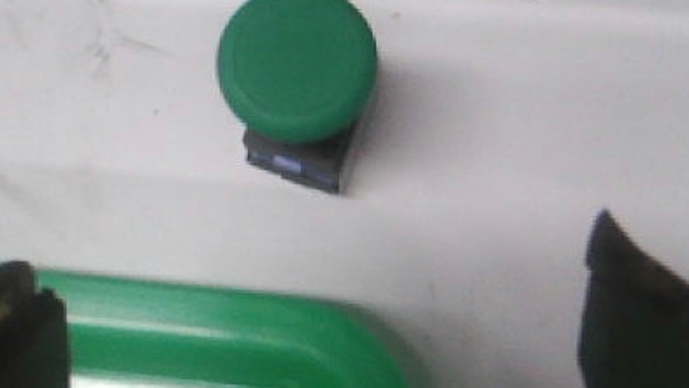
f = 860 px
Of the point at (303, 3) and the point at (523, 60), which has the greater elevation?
point at (303, 3)
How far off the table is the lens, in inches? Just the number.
10.2
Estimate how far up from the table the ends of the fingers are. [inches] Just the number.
5.5
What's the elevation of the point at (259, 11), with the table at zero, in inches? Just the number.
2.8
